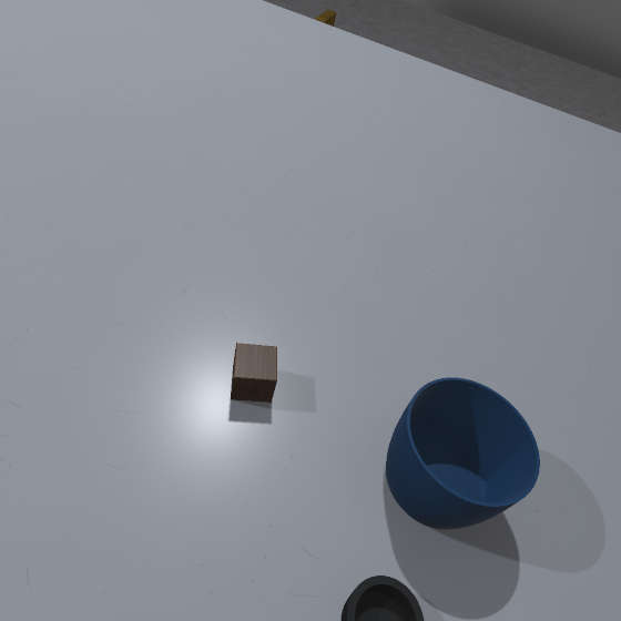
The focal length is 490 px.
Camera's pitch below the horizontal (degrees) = 47
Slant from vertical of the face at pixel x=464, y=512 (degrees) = 2
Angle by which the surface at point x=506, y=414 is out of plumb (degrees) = 1
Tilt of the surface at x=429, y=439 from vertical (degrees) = 90
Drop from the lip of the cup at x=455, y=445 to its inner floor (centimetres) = 4.5
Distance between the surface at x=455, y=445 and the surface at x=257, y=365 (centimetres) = 12.7
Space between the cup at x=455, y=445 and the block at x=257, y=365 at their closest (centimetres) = 7.0
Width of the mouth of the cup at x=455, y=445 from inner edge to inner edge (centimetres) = 6.6
